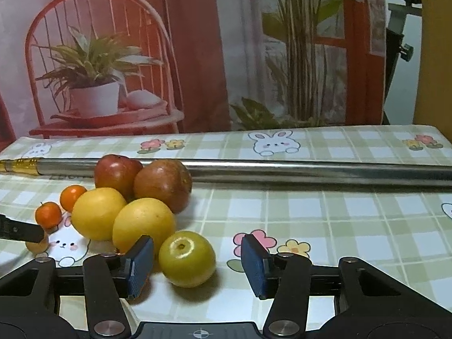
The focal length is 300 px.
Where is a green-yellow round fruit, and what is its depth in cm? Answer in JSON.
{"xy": [187, 258], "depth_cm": 22.6}
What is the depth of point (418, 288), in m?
0.188
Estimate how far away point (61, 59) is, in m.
0.662
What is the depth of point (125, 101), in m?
0.713
